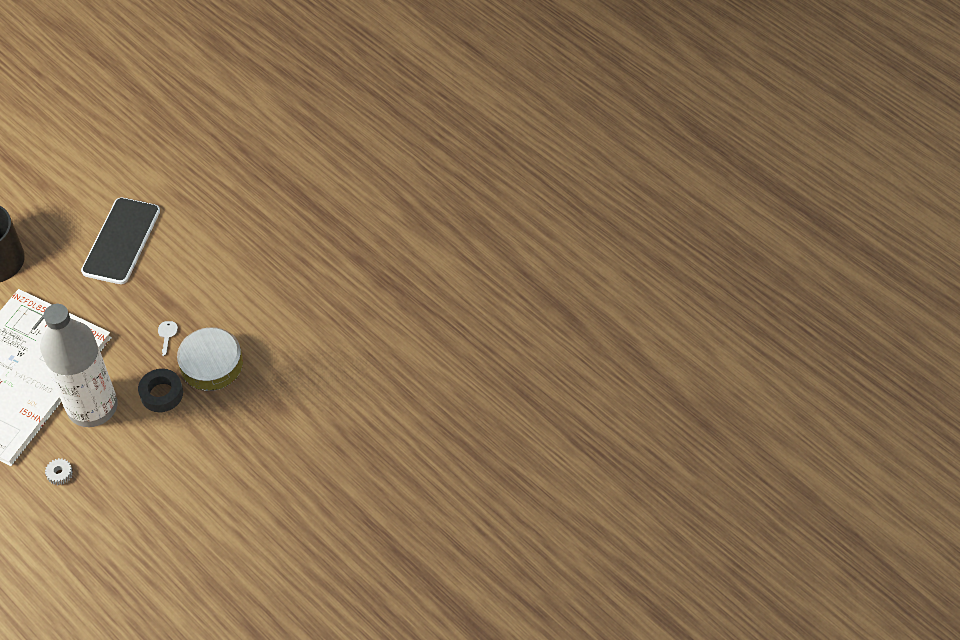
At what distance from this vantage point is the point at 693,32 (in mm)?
2535

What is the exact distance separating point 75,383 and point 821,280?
1.03m

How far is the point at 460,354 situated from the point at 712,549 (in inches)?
17.12

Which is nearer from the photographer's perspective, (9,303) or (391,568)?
(391,568)

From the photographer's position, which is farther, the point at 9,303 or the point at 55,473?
the point at 9,303

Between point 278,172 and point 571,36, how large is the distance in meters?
0.52

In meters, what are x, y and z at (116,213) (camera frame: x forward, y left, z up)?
(2.329, 0.526, 0.154)

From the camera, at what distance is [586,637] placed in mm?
1974

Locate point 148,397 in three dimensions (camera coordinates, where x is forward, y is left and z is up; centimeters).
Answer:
(214.4, 44.1, -10.3)

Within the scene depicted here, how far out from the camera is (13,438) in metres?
2.12

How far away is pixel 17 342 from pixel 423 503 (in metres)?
0.61

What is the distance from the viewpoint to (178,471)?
2.10 meters

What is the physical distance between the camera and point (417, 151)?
240.2cm

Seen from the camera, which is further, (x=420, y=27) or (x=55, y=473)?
(x=420, y=27)

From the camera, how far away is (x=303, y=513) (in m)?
2.07

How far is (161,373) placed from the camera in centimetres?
216.5

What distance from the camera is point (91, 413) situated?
2.11 meters
